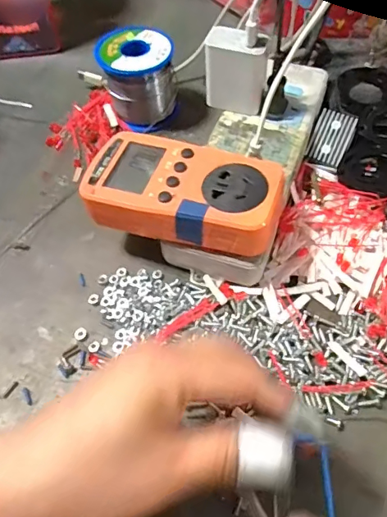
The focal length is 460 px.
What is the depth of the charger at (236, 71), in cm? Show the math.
Edge pixels: (236, 28), (236, 113)
Actual size ≈ 6.7 cm
Apparent size = 113 − 28 = 85 px
Depth = focal length × actual size ÷ apparent size = 460 × 6.7 ÷ 85 = 36.3 cm
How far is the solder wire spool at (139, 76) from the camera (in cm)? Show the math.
Edge pixels: (138, 25), (138, 127)
Actual size ≈ 9.2 cm
Apparent size = 127 − 25 = 102 px
Depth = focal length × actual size ÷ apparent size = 460 × 9.2 ÷ 102 = 41.5 cm
